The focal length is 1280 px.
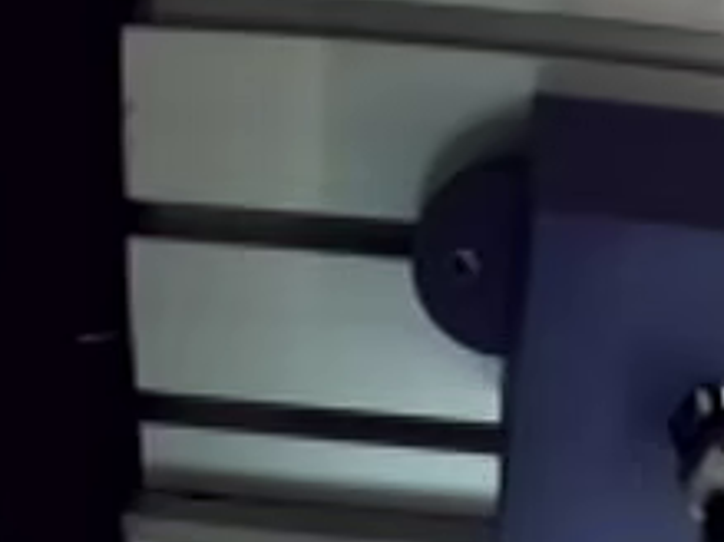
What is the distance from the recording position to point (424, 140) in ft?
0.908

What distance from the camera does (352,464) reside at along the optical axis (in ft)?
1.028

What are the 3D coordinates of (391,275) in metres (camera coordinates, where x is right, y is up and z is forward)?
(0.007, -0.001, 0.291)

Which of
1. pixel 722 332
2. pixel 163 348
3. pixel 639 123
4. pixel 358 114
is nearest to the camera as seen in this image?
pixel 722 332

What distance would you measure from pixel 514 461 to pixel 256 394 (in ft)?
0.323

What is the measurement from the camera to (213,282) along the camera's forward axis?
0.971 ft

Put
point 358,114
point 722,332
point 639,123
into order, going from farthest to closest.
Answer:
point 358,114 > point 639,123 > point 722,332

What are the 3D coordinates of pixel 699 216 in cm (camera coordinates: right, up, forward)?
(5.7, 1.0, 21.0)

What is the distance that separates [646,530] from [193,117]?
133 mm

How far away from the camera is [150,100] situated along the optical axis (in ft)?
0.916

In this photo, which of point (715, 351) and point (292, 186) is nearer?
point (715, 351)

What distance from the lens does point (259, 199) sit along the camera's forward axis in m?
0.286

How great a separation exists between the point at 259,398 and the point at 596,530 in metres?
0.105

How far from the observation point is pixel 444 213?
275 mm

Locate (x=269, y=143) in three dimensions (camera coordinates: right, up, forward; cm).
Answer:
(-2.1, 2.8, 28.1)

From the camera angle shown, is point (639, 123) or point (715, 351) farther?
point (639, 123)

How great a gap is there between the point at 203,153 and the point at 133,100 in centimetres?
2.0

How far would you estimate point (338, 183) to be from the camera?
283 mm

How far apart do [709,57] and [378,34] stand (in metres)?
0.072

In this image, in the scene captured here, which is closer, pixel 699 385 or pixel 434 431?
pixel 699 385

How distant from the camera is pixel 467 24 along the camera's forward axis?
10.67 inches

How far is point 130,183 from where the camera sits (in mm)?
288

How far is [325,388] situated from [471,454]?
0.039 metres
